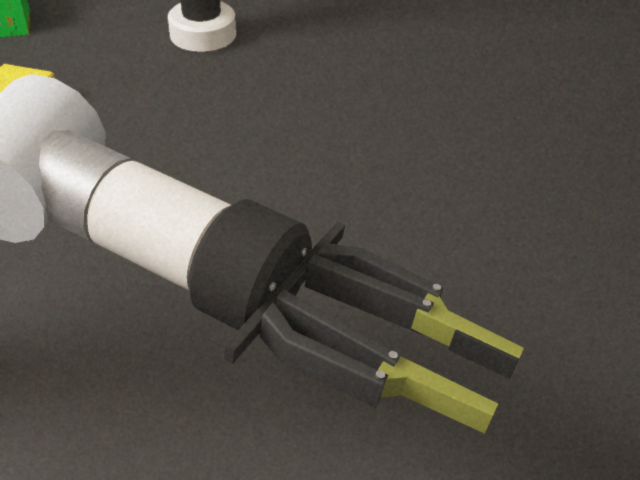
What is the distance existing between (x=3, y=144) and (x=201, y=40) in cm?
57.7

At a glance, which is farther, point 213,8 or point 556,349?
point 213,8

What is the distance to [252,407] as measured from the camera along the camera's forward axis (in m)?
0.616

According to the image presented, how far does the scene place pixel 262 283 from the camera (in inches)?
15.87

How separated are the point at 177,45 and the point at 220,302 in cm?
66.4

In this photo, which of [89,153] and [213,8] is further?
[213,8]

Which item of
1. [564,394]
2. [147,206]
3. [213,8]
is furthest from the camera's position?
[213,8]

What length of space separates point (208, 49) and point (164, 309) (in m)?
0.428

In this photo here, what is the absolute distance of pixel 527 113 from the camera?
0.918 metres

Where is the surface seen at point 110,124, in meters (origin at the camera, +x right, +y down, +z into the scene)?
(-0.234, -0.129, 0.883)

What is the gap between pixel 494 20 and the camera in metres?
1.078

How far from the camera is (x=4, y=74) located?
0.888 metres

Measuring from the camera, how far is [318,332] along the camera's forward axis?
405 mm

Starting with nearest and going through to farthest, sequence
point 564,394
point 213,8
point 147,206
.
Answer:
point 147,206, point 564,394, point 213,8

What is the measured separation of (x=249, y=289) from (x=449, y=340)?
0.110m

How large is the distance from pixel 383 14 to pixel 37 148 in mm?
725

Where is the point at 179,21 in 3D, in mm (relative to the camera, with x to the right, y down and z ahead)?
(-175, -272, 985)

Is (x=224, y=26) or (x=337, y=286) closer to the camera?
(x=337, y=286)

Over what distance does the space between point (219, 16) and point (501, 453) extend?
654mm

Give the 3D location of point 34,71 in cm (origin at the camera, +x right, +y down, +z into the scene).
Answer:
(-32.3, -19.1, 89.4)

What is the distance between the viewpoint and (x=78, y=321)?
2.216 feet

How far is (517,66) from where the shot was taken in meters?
0.992

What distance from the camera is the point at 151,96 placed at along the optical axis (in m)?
0.925
